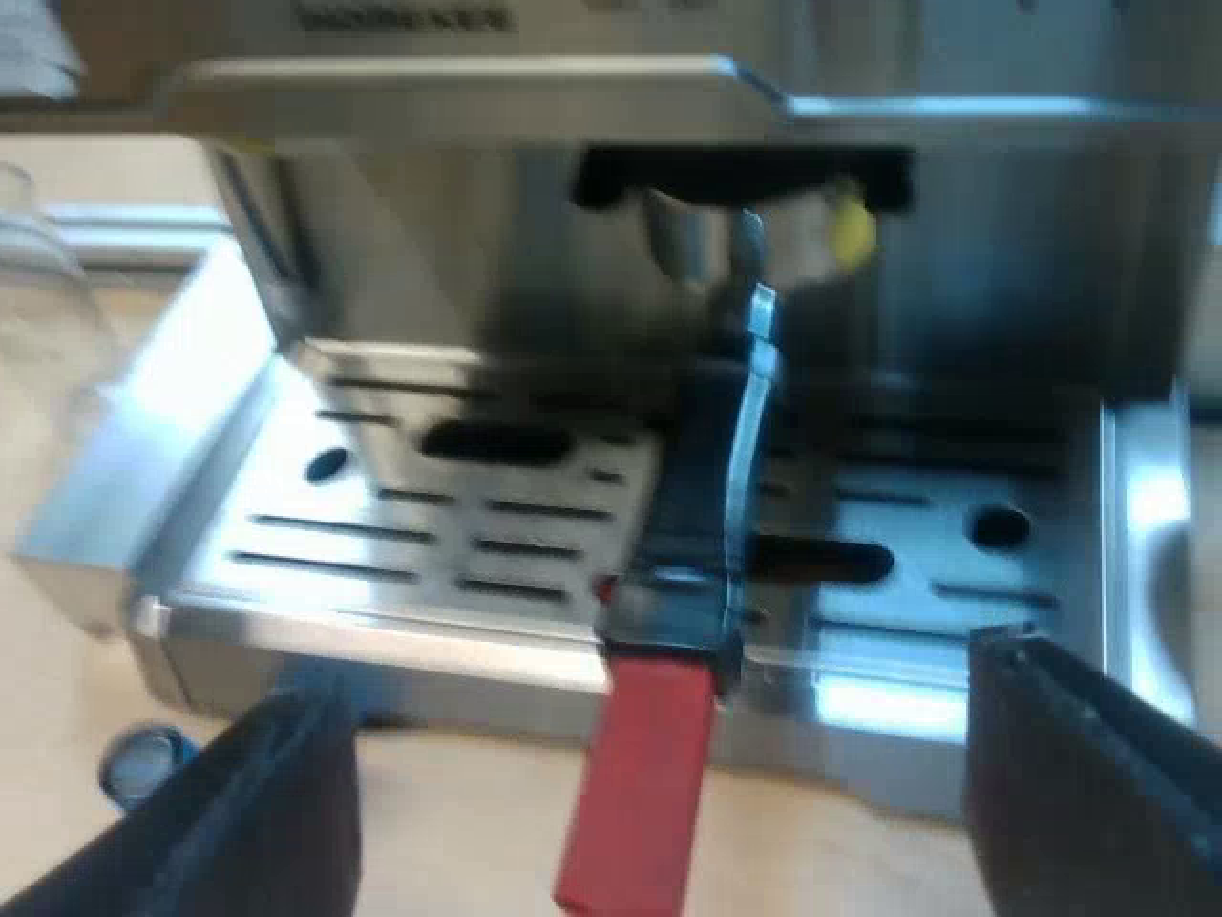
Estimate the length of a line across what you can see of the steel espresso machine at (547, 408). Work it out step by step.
Real size ≈ 37.5 cm
Endpoints: (115, 408), (1182, 408)
Apparent size = 1182 − 115 = 1067 px
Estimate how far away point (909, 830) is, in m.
0.347
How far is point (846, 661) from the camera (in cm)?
32.2
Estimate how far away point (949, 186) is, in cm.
32.7
